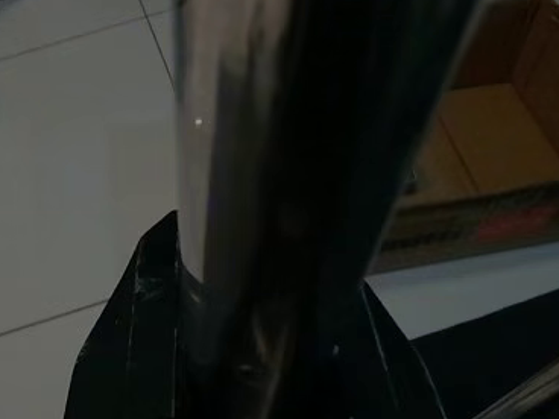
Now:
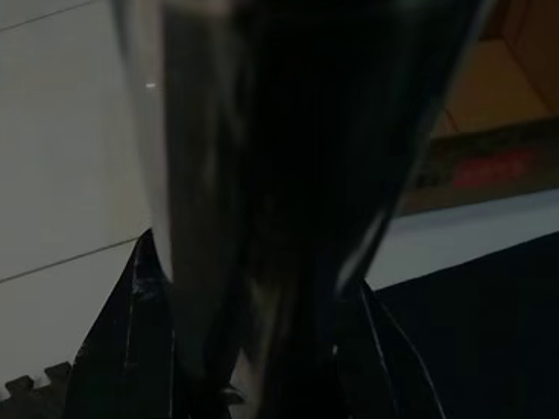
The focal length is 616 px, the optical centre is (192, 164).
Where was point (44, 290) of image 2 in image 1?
[55, 343]
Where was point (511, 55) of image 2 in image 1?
[521, 100]
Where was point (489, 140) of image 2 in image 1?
[513, 199]
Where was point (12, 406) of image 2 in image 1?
out of view
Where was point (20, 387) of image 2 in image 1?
out of view
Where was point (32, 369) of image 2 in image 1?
out of view
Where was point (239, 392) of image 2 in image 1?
on the gripper
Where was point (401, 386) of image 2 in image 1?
on the gripper
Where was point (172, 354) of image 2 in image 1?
on the gripper
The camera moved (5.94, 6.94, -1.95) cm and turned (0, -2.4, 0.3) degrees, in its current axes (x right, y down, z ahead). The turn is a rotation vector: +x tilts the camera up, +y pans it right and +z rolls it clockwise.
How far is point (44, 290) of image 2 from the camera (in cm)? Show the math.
Match in image 1: (55, 343)
Lens distortion: small
Corrected for the turn = (55, 343) rotated by (0, 2.4, -0.3) degrees = (83, 342)
Shift in y = 342 − 290 = 52 px
Pixels from centre = 342 − 164 = 178 px
Depth = (focal length × move down − pixels from centre × move ahead) ÷ shift = (616 × 6.94 − 178 × (-1.95)) ÷ 52 = (4275.04 − (-347.1)) ÷ 52 = 4622.14 ÷ 52 = 88.9 cm
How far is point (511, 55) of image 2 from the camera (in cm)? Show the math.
Match in image 1: (521, 100)
Lens distortion: small
Corrected for the turn = (521, 100) rotated by (0, 2.4, -0.3) degrees = (555, 97)
Shift in x = 555 − 511 = 44 px
Pixels from centre = 555 − 192 = 363 px
Depth = (focal length × move right − pixels from centre × move ahead) ÷ shift = (616 × 5.94 − 363 × (-1.95)) ÷ 44 = (3659.04 − (-707.85)) ÷ 44 = 4366.89 ÷ 44 = 99.2 cm
